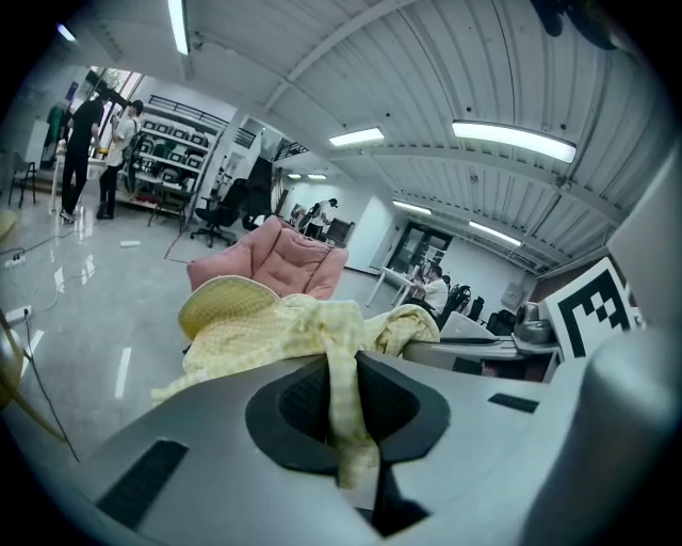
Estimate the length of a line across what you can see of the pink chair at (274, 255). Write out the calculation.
Actual span ≈ 73.8 cm
Edges: (218, 252), (345, 261)
Apparent span = √((345 - 218)² + (261 - 252)²) = 127 px
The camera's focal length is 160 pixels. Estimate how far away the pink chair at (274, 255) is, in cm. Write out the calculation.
Depth = focal length · actual span / apparent span = 160 · 73.8 / 127 = 93.0 cm
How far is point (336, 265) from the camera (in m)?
0.989
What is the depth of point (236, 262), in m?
0.774
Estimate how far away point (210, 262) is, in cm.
61.8
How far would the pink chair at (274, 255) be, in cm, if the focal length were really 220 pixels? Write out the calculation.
Depth = focal length · actual span / apparent span = 220 · 73.8 / 127 = 127.8 cm
